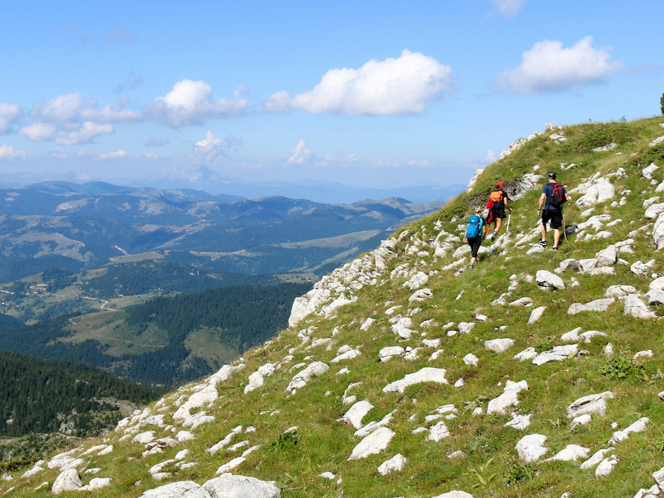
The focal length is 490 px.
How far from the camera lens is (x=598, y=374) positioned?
1306cm

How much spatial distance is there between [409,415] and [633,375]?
252 inches

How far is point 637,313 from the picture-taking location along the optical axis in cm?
1539

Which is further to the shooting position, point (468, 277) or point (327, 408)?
point (468, 277)

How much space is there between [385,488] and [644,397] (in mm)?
6607

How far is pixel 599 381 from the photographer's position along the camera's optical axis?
1275cm

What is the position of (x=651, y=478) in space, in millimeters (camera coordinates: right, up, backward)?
(5836, -4190, -8507)

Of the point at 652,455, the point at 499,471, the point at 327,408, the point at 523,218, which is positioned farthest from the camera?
the point at 523,218

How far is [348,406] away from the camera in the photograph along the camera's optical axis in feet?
58.2

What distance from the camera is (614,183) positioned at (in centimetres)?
2782

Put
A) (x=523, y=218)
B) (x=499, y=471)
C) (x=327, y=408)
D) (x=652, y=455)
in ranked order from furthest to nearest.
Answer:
(x=523, y=218), (x=327, y=408), (x=499, y=471), (x=652, y=455)

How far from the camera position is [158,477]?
17199 mm

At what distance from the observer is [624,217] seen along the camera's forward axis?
23.7 metres

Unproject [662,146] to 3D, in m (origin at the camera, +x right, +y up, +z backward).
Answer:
(20.06, 6.18, -28.78)

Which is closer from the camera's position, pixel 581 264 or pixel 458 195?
pixel 581 264

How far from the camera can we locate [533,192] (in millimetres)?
34726

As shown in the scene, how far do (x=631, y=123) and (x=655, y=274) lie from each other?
28519 mm

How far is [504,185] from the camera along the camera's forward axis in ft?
124

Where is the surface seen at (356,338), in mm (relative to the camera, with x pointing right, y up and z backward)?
(1281, -4451, -24258)

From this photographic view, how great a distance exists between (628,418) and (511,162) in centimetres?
3341

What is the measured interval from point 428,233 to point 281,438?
2515 cm

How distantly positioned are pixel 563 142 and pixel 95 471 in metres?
40.1
